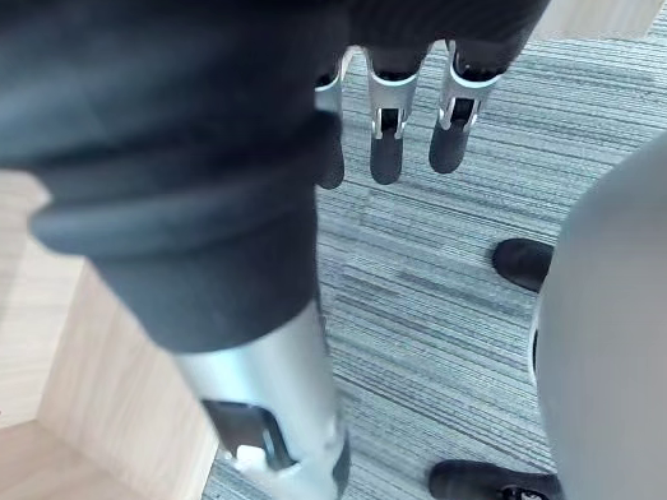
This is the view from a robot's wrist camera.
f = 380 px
est. distance the surface at (x=443, y=213) to the floor at (x=430, y=333): 18.8 cm
the floor at (x=430, y=333) depth from viewpoint: 58.5 cm
measured distance the surface at (x=398, y=315) to the surface at (x=37, y=262): 60.1 cm
range to the surface at (x=443, y=213): 60.5 cm
lens-to-surface at (x=398, y=315) distance: 60.6 cm
depth of the surface at (x=533, y=116): 58.3 cm
